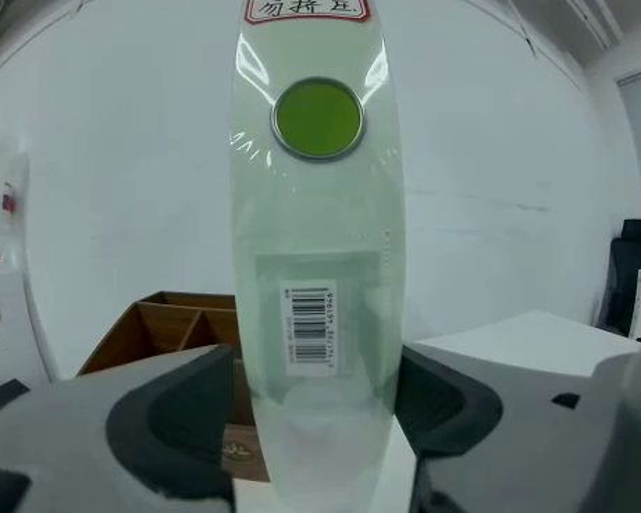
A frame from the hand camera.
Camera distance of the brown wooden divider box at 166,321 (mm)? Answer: Approximately 207 mm.
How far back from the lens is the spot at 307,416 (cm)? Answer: Somewhere near 6.7 cm.
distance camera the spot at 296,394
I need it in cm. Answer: Its depth is about 6.6 cm.
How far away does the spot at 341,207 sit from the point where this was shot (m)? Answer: It's about 0.059 m away.
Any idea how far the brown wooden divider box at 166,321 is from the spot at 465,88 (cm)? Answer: It's about 101.0 cm.
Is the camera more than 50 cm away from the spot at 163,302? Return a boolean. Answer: False
